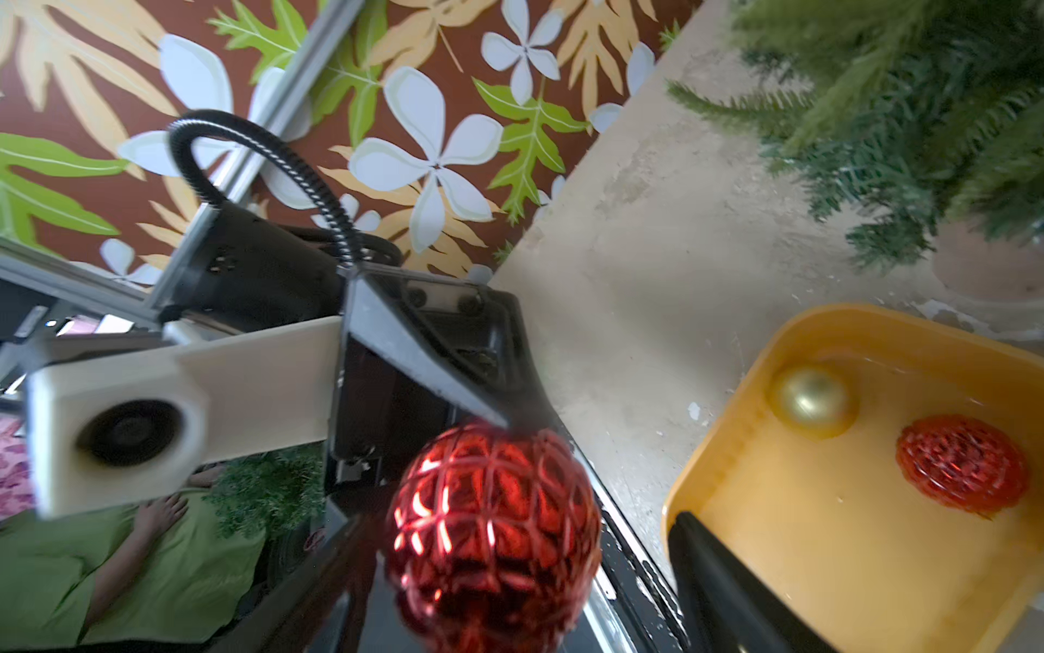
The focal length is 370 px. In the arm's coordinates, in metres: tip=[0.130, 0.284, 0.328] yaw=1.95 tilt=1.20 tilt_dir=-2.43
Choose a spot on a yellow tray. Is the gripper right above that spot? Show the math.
Yellow tray: at (897, 572)
Going straight down, the gripper lands at: (522, 534)
Offset right in the picture ≈ 0.078 m
Offset up in the picture ≈ 0.003 m
Picture right, in the arm's axes = (cos(yaw), sin(yaw)) = (cos(1.95), sin(1.95)) = (-0.370, 0.929)
Picture up, in the arm's axes = (-sin(yaw), cos(yaw)) = (-0.929, -0.370)
Move = offset right × picture right + offset up × picture up = 0.078 × (-0.370, 0.929) + 0.003 × (-0.929, -0.370) = (-0.032, 0.071) m
Target = tip + move = (0.130, 0.284) + (-0.032, 0.071) = (0.098, 0.355) m
Distance to move = √((-0.032)² + 0.071²) = 0.078 m
Lined up (within 0.02 m)? 0.078 ≥ 0.02, so no
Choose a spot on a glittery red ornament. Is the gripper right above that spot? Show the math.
Glittery red ornament: at (495, 522)
Going straight down, the gripper lands at: (522, 534)
Offset right in the picture ≈ 0.009 m, after correcting for the viewing angle (in raw pixels, the point is left of the landing spot)
Offset up in the picture ≈ -0.001 m
Picture right, in the arm's axes = (cos(yaw), sin(yaw)) = (cos(1.95), sin(1.95)) = (-0.370, 0.929)
Picture up, in the arm's axes = (-sin(yaw), cos(yaw)) = (-0.929, -0.370)
Move = offset right × picture right + offset up × picture up = 0.009 × (-0.370, 0.929) + (-0.001) × (-0.929, -0.370) = (-0.002, 0.009) m
Target = tip + move = (0.130, 0.284) + (-0.002, 0.009) = (0.128, 0.293) m
Distance to move = √((-0.002)² + 0.009²) = 0.009 m
Lined up (within 0.02 m)? 0.009 < 0.02, so yes
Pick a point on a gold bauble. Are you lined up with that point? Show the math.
Gold bauble: at (813, 402)
Going straight down, the gripper lands at: (522, 534)
Offset right in the picture ≈ 0.074 m
Offset up in the picture ≈ 0.104 m
Picture right, in the arm's axes = (cos(yaw), sin(yaw)) = (cos(1.95), sin(1.95)) = (-0.370, 0.929)
Picture up, in the arm's axes = (-sin(yaw), cos(yaw)) = (-0.929, -0.370)
Move = offset right × picture right + offset up × picture up = 0.074 × (-0.370, 0.929) + 0.104 × (-0.929, -0.370) = (-0.124, 0.030) m
Target = tip + move = (0.130, 0.284) + (-0.124, 0.030) = (0.006, 0.314) m
Distance to move = √((-0.124)² + 0.030²) = 0.128 m
Lined up (within 0.02 m)? 0.128 ≥ 0.02, so no
